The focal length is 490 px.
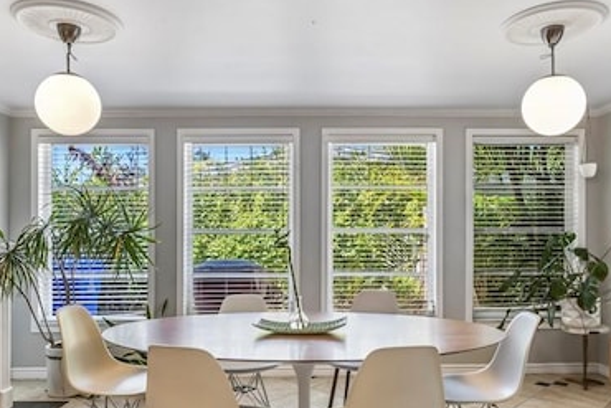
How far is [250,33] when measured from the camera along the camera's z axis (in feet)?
9.59

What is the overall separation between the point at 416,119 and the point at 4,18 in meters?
3.29

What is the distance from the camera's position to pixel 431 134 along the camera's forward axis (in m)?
4.65

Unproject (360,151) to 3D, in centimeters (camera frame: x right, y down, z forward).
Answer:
(53, -49, 470)

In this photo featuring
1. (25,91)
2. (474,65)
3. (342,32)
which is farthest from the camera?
(25,91)

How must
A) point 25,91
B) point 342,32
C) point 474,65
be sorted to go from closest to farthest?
point 342,32
point 474,65
point 25,91

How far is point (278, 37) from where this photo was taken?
9.74 feet

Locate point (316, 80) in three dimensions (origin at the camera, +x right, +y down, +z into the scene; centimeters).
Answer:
(9, -92, 378)

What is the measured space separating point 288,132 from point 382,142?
89cm

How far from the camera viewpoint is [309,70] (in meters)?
3.56

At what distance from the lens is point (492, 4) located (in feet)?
8.32

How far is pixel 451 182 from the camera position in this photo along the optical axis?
4637mm

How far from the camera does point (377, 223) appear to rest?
15.3 feet

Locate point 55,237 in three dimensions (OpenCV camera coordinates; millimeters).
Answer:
(-2150, 293, 4291)

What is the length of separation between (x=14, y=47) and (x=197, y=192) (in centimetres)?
193

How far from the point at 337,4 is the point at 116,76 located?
6.39ft

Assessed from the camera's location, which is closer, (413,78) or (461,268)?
(413,78)

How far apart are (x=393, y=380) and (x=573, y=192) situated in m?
3.64

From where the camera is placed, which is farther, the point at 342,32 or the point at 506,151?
the point at 506,151

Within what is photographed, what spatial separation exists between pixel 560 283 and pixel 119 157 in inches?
161

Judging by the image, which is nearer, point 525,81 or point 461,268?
point 525,81

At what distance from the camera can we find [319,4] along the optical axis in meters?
2.54

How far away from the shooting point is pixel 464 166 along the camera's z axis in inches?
183
